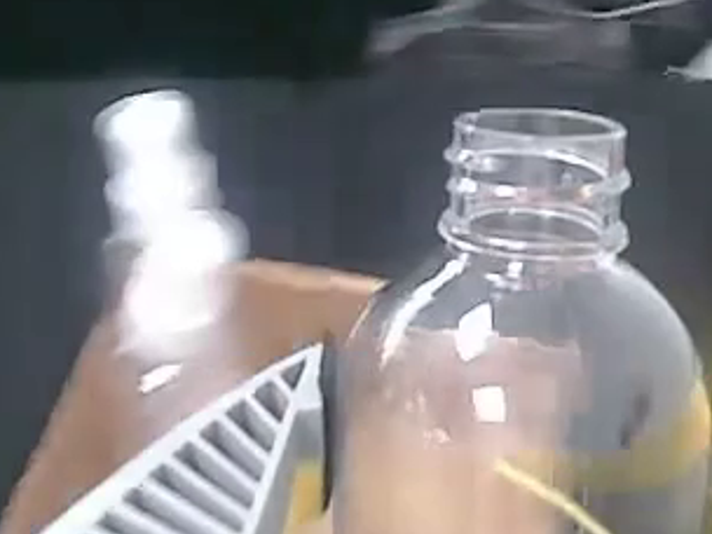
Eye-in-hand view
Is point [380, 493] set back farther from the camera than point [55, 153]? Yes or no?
no
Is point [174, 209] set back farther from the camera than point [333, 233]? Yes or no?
no
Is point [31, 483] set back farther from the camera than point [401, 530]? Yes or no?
yes
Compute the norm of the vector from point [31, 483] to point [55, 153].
Taking depth into account, point [31, 483] and point [55, 153] are 21.1 cm apart.
